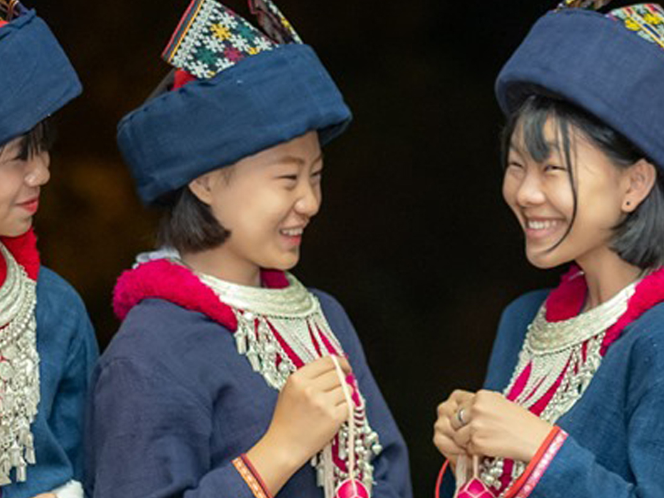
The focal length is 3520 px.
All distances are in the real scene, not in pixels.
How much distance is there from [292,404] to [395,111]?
12.0 metres

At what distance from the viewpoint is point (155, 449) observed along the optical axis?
512 centimetres

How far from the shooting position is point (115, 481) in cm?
512

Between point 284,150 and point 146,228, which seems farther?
point 146,228

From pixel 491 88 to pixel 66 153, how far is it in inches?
132

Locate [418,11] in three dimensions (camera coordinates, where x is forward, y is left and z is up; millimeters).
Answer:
(17554, -433, 1183)

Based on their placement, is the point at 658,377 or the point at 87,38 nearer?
the point at 658,377

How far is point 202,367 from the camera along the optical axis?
5.27 metres

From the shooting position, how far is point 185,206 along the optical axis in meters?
5.52

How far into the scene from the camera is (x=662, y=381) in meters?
5.09

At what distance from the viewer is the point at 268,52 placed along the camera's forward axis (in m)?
5.40

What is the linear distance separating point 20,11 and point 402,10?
12121mm

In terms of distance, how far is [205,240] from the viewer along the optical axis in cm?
549

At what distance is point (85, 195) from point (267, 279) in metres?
9.13

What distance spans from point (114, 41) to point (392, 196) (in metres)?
1.92

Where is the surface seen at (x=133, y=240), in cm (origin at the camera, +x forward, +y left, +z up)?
(1493, 84, 4)

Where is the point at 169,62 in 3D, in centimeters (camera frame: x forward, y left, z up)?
(548, 25, 29)

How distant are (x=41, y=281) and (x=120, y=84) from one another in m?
9.93

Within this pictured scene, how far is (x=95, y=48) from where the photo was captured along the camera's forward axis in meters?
15.7

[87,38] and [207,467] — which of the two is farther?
[87,38]

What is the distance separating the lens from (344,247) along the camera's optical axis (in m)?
16.8
